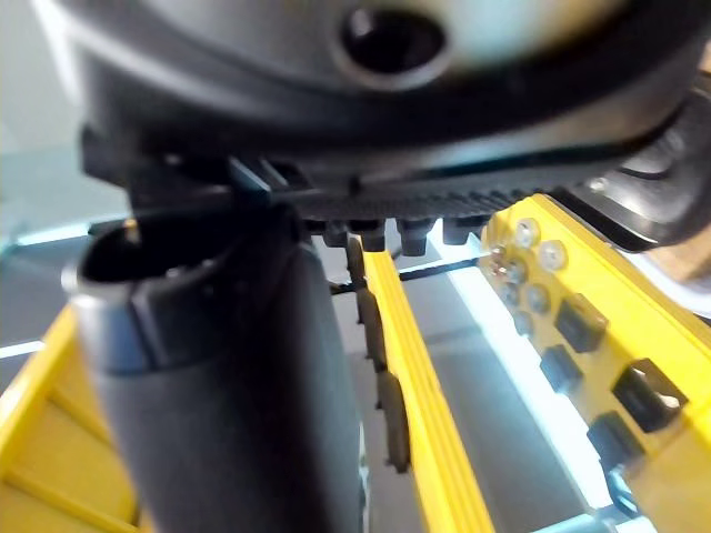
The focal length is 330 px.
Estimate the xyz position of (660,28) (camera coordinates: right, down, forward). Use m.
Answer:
(0.042, -0.034, 0.045)

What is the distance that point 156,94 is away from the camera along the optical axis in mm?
48

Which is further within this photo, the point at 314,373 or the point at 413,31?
the point at 314,373

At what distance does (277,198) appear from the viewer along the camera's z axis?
0.210 feet

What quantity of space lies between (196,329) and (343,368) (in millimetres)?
45

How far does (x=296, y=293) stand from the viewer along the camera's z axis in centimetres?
6.2

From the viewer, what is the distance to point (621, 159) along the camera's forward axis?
61mm

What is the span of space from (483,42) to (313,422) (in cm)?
6.8

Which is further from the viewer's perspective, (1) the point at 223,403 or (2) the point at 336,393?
(2) the point at 336,393

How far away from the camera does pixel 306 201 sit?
6.8 centimetres

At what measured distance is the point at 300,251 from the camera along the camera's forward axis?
0.217 ft

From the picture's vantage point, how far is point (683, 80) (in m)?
0.051

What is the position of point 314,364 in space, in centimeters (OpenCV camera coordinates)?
(-0.9, 1.8, 6.6)

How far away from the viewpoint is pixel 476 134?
52 mm

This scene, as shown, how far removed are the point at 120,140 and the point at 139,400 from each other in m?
0.042

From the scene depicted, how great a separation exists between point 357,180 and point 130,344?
0.144 ft

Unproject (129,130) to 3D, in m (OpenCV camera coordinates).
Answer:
(-0.038, -0.023, 0.054)

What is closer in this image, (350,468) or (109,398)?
(109,398)

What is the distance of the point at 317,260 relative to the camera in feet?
0.247

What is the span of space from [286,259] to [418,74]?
0.119ft

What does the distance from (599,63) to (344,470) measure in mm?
88
